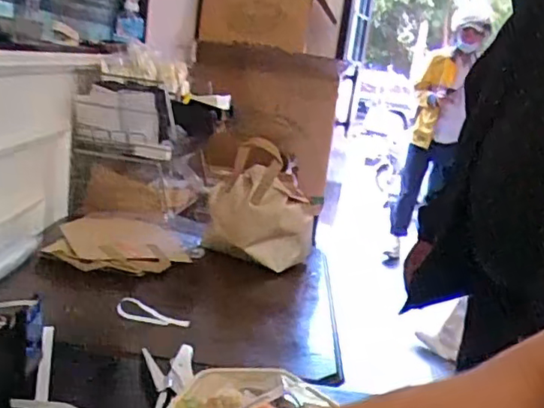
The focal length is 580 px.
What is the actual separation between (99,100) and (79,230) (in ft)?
1.17

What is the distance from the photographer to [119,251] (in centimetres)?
121.8

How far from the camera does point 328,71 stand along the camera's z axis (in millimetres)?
2774

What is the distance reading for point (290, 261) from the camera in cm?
133.4

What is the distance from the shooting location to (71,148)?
1431 millimetres

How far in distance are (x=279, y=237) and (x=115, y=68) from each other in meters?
0.68

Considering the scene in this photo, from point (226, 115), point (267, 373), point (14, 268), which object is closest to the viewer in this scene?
point (267, 373)

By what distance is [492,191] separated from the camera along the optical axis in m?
1.18

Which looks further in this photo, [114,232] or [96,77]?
[96,77]

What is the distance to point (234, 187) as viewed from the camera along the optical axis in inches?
52.56

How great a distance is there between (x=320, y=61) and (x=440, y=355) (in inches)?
58.79

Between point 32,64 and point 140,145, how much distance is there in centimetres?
44.3

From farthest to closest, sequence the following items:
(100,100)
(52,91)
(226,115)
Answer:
(226,115), (100,100), (52,91)

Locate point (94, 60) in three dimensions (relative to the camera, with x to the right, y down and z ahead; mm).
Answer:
(-457, -370, 1496)

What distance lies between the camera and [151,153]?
151.9 centimetres

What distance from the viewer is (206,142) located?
1.77 meters

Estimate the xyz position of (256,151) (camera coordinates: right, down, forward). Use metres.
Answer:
(-0.034, -0.117, 1.309)

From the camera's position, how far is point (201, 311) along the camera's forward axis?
1.18 meters

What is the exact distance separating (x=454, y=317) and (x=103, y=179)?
183.9 centimetres

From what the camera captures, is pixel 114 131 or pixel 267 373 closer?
pixel 267 373

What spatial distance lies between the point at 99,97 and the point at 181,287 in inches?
22.12

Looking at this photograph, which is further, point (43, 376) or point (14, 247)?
point (14, 247)

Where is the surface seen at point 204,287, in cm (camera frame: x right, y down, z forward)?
(-13.9, 17.2, 119.4)
